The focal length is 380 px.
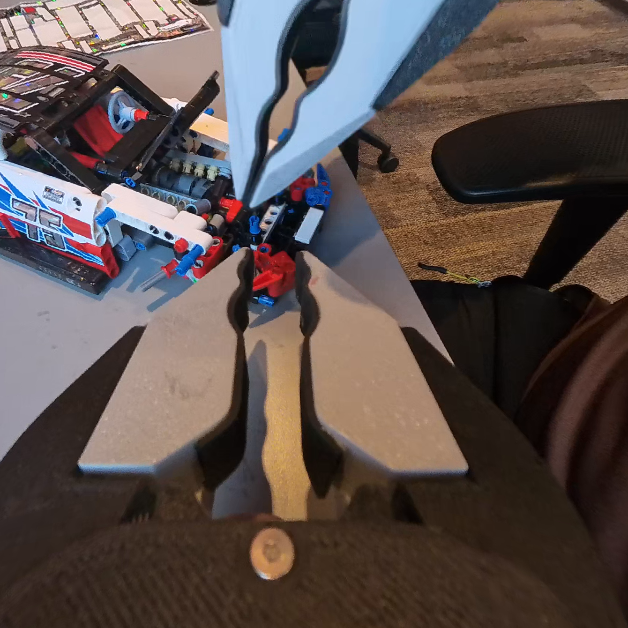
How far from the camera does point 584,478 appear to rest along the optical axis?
210 mm

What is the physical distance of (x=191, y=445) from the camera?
67 mm

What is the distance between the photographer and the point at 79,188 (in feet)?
0.555

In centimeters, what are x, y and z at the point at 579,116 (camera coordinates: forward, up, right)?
(30.8, 15.5, 20.2)

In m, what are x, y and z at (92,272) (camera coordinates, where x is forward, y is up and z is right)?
(0.190, 0.022, -0.121)

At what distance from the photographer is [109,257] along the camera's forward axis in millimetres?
191

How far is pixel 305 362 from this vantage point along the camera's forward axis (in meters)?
0.088

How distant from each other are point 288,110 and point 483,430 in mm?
296

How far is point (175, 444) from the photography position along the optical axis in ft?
0.219

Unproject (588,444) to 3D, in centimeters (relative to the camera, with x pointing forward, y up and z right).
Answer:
(21.4, -6.5, 13.7)

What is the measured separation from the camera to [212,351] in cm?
8.6

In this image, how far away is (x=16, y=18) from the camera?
1.150 ft

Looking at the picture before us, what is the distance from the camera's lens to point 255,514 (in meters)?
0.153

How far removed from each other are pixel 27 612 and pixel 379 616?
0.042m

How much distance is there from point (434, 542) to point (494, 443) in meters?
0.025
